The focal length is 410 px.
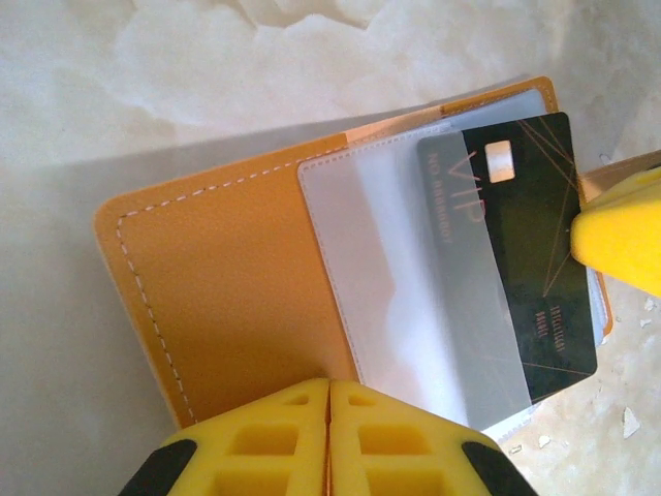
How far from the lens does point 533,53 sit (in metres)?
0.158

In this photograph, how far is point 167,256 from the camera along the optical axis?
7.6 cm

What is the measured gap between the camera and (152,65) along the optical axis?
0.278ft

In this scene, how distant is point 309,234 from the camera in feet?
0.298

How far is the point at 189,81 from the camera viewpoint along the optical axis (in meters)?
0.089

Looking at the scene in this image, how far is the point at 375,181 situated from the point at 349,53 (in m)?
0.039

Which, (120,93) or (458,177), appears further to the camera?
(458,177)

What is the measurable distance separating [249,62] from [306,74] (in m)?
0.015

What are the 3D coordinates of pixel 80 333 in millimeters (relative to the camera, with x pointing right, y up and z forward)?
(-45, -15, 75)

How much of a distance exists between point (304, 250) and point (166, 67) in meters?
0.049

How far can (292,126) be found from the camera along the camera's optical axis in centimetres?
10.1

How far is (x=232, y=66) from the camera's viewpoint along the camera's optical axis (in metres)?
0.094

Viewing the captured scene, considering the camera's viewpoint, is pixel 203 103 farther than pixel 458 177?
No

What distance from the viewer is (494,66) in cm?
14.4

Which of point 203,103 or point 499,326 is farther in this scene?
point 499,326

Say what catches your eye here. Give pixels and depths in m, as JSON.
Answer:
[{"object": "translucent grey-blue pocket", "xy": [413, 269], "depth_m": 0.105}, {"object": "card", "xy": [527, 269], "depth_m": 0.121}]

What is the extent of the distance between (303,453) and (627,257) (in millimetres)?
106

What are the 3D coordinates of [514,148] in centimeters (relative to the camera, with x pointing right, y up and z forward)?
(5.5, 3.0, 11.7)
